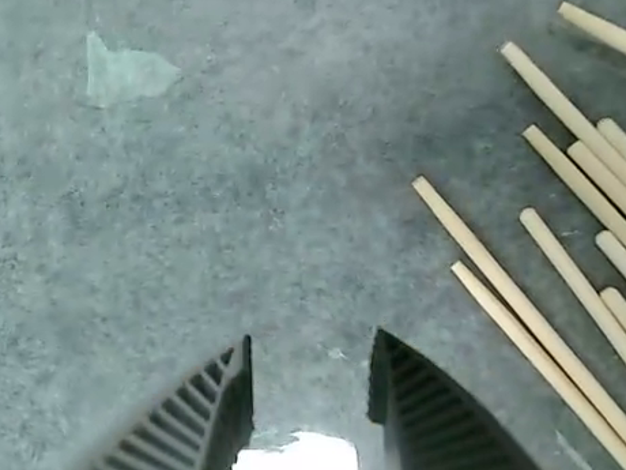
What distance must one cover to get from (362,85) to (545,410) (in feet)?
0.415

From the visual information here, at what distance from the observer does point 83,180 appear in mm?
232

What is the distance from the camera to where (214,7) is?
22.3 cm

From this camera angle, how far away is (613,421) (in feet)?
0.642

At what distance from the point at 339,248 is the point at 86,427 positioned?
0.119m

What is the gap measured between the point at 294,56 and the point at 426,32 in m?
0.046

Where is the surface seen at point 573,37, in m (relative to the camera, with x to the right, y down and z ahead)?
(0.085, -0.064, 0.204)

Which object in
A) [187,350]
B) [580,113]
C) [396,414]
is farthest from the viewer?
[187,350]

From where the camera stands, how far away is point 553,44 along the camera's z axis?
0.205m

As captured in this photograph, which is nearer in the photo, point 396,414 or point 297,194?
point 396,414

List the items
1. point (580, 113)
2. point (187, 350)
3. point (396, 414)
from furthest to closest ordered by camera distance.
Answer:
point (187, 350)
point (580, 113)
point (396, 414)

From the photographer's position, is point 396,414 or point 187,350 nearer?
point 396,414

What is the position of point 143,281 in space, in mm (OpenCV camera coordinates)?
(-63, 17, 228)

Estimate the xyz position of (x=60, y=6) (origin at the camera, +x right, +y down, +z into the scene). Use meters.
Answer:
(-0.095, -0.086, 0.233)

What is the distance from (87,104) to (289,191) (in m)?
0.084

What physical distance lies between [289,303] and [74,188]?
0.093 metres

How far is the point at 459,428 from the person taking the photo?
99 mm

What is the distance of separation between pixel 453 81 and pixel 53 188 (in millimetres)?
152

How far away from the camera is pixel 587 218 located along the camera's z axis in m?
0.204

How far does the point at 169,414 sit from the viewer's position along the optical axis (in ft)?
0.336

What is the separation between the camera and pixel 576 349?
20.5 centimetres

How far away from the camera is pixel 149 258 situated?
228 millimetres
